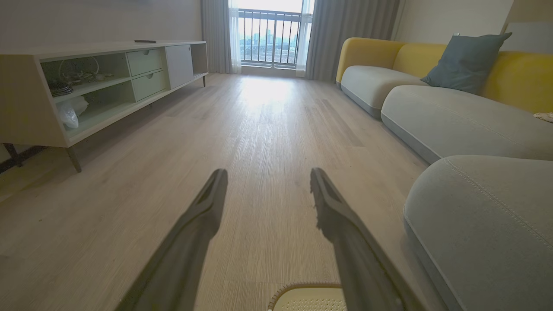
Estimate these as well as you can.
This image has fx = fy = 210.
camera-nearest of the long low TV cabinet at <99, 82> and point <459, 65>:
the long low TV cabinet at <99, 82>
